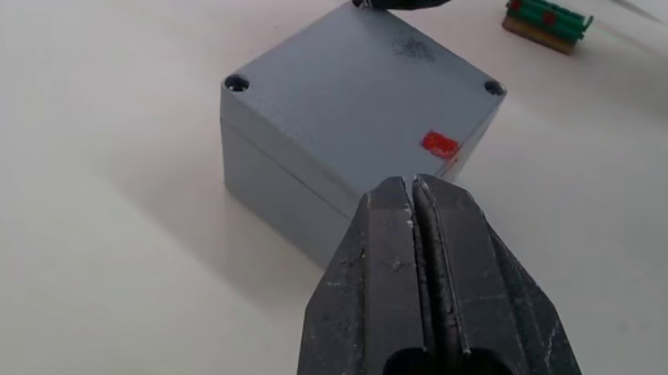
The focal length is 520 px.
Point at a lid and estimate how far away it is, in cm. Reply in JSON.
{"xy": [365, 90], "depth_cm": 17.7}
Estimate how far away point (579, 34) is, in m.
0.30
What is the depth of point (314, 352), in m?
0.07
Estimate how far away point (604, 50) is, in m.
0.32
